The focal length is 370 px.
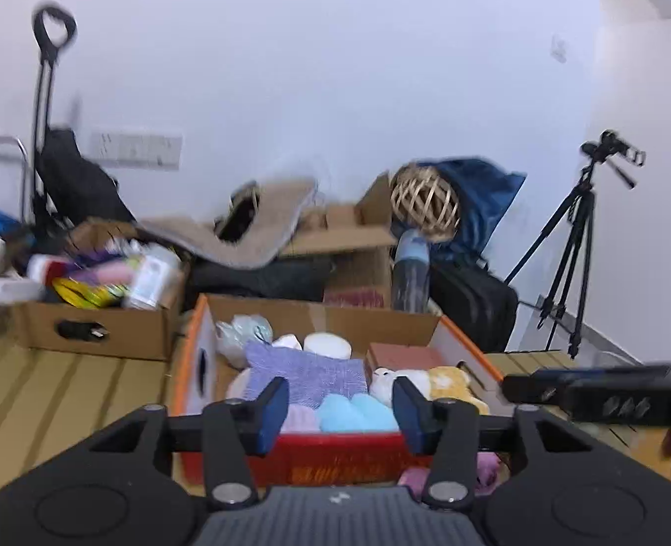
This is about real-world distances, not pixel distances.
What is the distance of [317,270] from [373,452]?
11.85 inches

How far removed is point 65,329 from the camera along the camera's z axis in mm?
341

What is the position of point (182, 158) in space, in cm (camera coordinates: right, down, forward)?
(-39.4, -29.9, 86.9)

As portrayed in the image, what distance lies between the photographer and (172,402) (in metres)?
0.33

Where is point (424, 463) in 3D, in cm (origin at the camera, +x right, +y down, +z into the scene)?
(7.6, 16.4, 28.1)

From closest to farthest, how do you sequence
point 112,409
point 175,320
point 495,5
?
1. point 112,409
2. point 175,320
3. point 495,5

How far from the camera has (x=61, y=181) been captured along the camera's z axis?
0.59 metres

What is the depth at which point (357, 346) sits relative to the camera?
489 millimetres

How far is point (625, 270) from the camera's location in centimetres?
137.2

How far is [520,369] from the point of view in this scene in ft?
1.77

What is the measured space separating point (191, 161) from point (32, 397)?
2.422 feet

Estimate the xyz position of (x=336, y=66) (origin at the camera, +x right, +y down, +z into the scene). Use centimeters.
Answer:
(0.2, -55.4, 87.9)

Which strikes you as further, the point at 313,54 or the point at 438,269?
the point at 313,54

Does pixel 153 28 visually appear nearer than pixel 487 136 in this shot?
Yes

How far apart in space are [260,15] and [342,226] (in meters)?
0.61

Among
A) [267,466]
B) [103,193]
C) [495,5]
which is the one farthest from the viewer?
[495,5]

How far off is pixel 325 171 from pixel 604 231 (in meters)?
1.47

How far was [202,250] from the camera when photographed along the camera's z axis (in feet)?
1.78

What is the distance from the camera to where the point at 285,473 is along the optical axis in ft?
0.84

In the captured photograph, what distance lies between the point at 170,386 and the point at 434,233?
754 mm

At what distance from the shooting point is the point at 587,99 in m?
1.10

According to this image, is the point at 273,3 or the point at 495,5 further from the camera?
the point at 495,5

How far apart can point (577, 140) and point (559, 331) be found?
76.0 cm
